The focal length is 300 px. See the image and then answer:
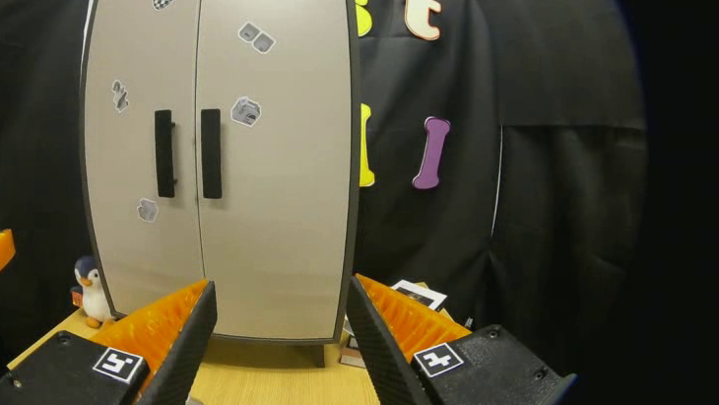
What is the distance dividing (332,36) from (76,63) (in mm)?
1051

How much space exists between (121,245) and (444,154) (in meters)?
1.100

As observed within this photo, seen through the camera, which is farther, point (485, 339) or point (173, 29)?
point (173, 29)

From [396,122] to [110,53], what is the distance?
0.928m

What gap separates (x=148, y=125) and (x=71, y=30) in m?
0.919

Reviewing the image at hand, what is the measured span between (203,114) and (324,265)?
0.339 m

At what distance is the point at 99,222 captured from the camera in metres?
0.399

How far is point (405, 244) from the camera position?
3.968 feet

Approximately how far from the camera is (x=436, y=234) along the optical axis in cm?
122.4

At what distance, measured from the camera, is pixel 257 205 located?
44.6 cm

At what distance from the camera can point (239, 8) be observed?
0.354 meters

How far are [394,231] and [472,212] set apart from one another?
0.370 meters

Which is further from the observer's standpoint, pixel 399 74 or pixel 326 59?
pixel 399 74

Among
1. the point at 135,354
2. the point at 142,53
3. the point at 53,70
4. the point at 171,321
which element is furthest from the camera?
the point at 53,70

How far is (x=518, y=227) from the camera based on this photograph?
3.696 feet

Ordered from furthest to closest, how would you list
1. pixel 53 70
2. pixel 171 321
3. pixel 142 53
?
1. pixel 53 70
2. pixel 142 53
3. pixel 171 321

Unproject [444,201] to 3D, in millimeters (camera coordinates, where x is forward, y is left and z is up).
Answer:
(1187, -357, -1)

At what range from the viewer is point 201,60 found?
36.7 centimetres

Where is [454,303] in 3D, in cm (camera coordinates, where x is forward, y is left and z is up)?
(134.6, -51.6, -56.7)

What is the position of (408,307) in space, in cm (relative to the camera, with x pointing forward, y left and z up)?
(12.5, -2.5, -5.3)

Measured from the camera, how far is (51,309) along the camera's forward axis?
532 millimetres

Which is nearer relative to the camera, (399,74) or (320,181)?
(320,181)

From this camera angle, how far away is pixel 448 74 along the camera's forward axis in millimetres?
1047
